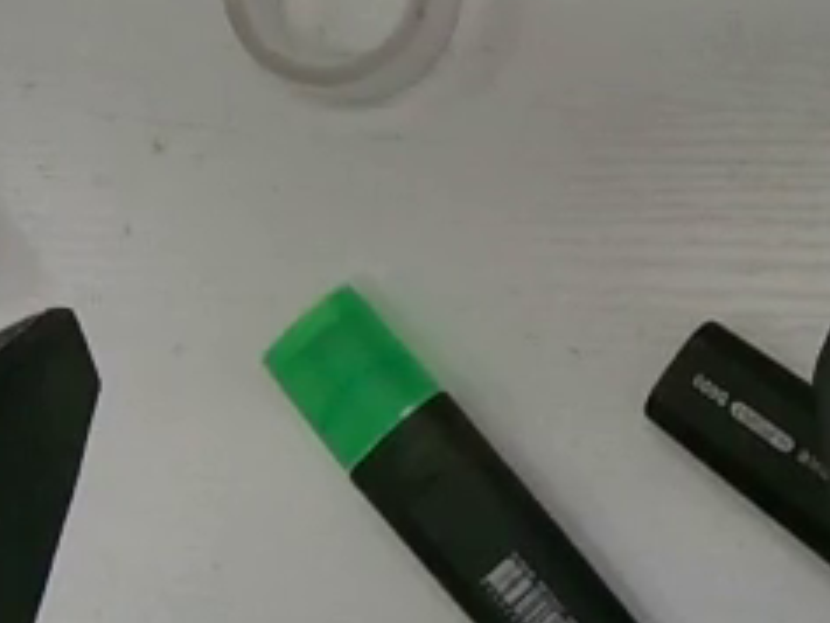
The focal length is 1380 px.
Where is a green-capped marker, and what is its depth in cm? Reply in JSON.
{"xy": [460, 572], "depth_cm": 27.7}
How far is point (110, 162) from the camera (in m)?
0.327
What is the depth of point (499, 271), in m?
0.299
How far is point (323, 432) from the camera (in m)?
0.290
